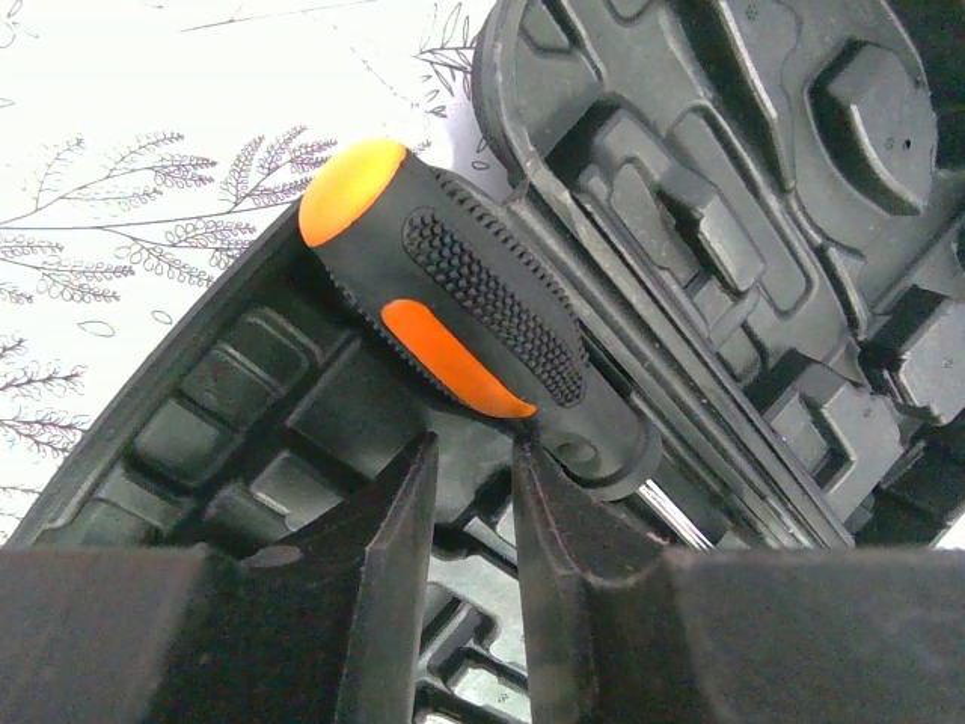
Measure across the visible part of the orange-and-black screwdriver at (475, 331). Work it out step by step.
Real span ≈ 3.2 cm
Edges: (430, 377), (542, 265)
Span in pixels = √((542 - 430)² + (377 - 265)²) = 158 px
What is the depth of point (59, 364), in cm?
12.9
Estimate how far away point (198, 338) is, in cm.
11.6
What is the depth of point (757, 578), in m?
0.033
